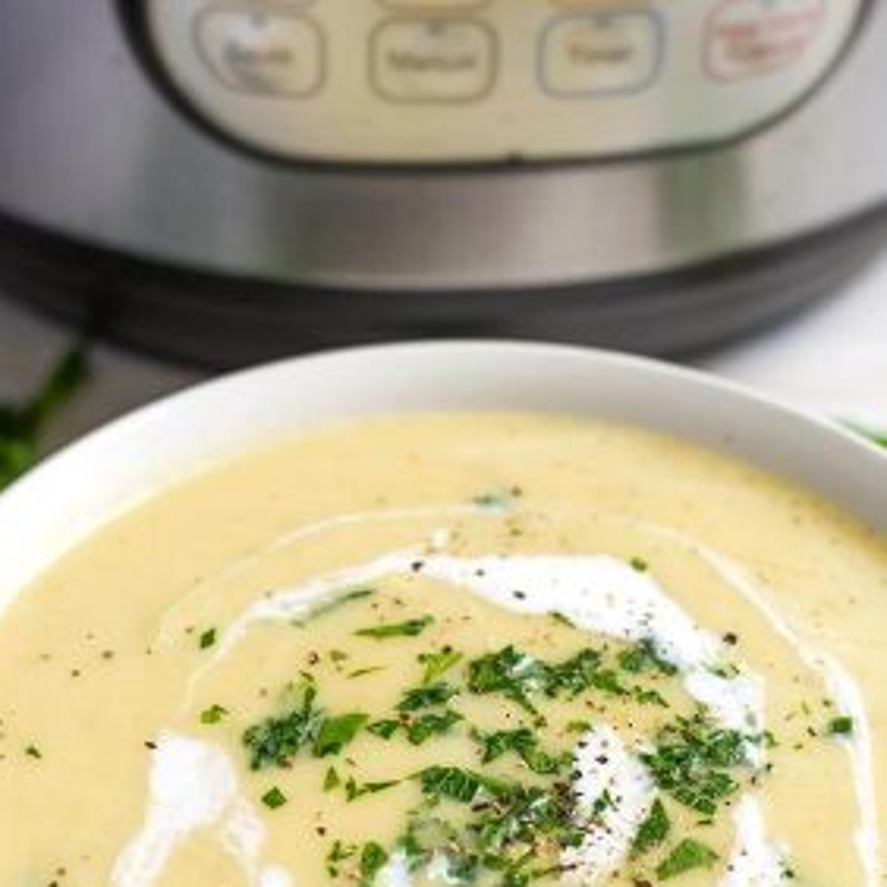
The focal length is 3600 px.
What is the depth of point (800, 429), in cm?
63.1
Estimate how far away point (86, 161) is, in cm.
69.3
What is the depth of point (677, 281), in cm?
71.0
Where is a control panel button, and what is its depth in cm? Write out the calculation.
Position in the image: (602, 55)
Edges: (539, 67), (662, 42)
Size in pixels = √((662 - 539)² + (67 - 42)²) = 126 px
Physical size ≈ 2.3 cm
Distance = focal length × physical size / size in pixels = 3600 × 2.3 / 126 = 65.7 cm
